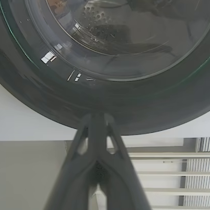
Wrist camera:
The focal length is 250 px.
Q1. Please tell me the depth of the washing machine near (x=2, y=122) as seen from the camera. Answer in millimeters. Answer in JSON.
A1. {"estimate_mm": 493}

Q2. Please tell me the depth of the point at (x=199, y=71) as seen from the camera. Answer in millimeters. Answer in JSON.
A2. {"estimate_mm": 365}

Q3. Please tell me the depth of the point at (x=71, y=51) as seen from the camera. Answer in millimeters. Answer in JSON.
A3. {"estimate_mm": 405}

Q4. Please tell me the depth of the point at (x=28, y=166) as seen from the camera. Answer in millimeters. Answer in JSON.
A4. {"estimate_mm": 1022}

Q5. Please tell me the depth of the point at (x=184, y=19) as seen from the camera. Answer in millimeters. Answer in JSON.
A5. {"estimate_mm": 354}

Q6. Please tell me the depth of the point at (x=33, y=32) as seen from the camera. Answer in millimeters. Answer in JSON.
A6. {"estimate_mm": 363}

